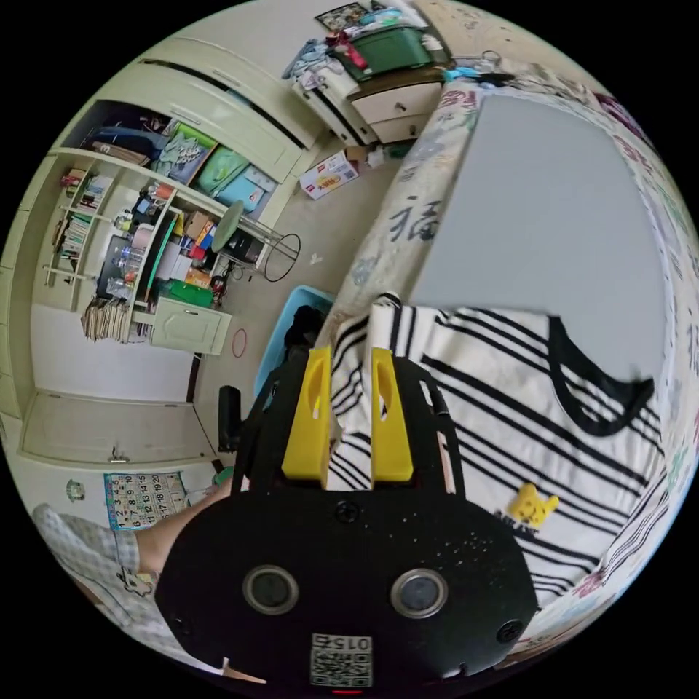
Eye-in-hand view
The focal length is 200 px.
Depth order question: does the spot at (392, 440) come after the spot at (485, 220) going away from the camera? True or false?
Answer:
false
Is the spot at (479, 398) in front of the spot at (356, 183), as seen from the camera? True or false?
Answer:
true
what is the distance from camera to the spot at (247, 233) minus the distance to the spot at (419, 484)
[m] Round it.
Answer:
1.23m
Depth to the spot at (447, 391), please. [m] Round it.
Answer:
0.24m
